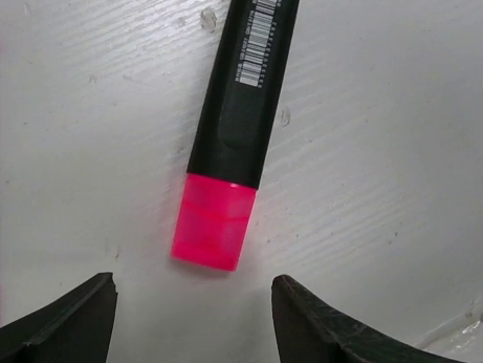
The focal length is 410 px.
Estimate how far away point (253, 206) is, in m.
0.155
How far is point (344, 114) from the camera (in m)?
0.162
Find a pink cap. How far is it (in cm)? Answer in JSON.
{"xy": [216, 211], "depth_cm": 14.8}
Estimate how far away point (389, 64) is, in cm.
16.1
